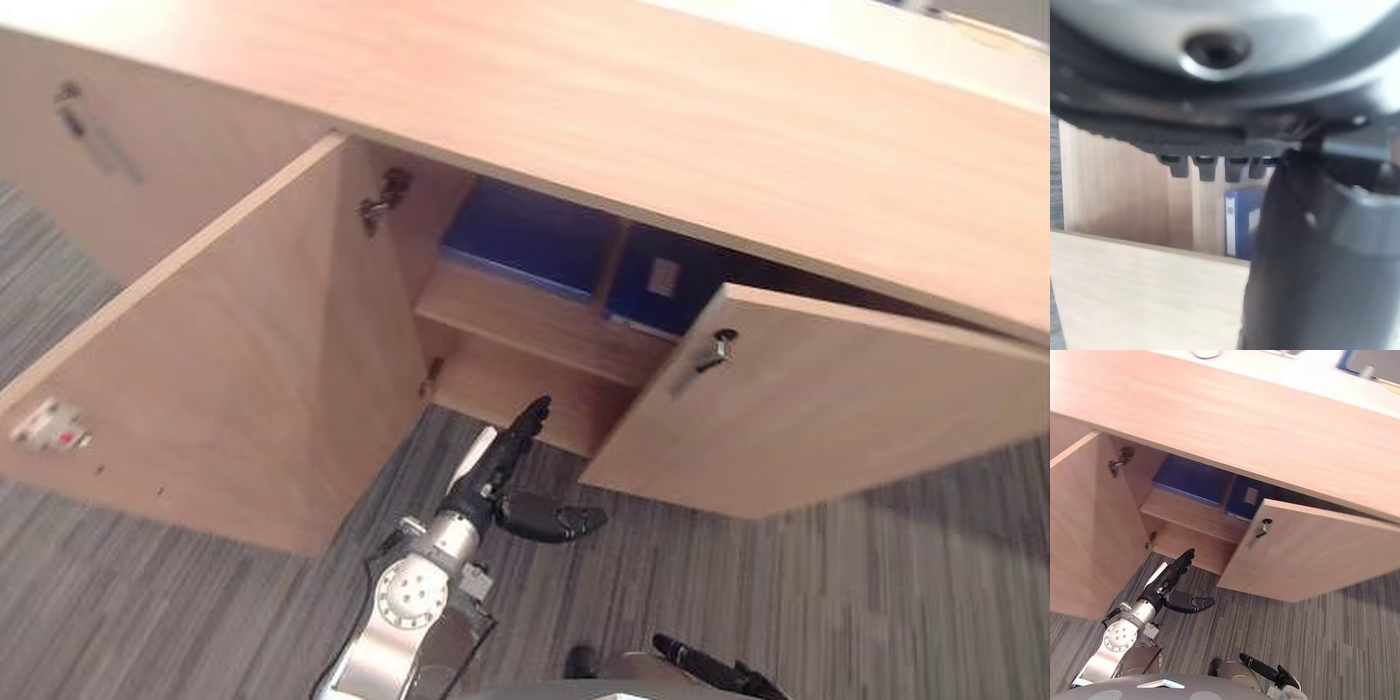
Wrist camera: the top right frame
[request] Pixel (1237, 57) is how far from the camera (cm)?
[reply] 4.7
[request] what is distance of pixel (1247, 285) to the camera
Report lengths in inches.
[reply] 2.7
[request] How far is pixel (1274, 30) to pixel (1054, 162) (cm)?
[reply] 75.5
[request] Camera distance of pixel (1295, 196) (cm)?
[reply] 5.4
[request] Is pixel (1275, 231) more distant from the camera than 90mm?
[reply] no
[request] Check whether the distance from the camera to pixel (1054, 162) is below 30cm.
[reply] no
